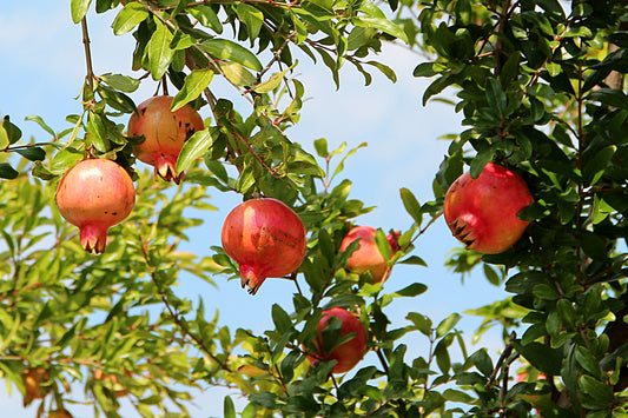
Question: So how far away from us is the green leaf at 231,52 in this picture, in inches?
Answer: approx. 45.3 inches

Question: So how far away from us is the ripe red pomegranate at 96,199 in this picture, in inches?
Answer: approx. 47.7 inches

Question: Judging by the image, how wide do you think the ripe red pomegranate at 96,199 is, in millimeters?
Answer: approx. 85 millimeters

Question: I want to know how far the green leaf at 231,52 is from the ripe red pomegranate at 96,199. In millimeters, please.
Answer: approx. 220 millimeters

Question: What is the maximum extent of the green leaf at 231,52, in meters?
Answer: approx. 0.063 meters

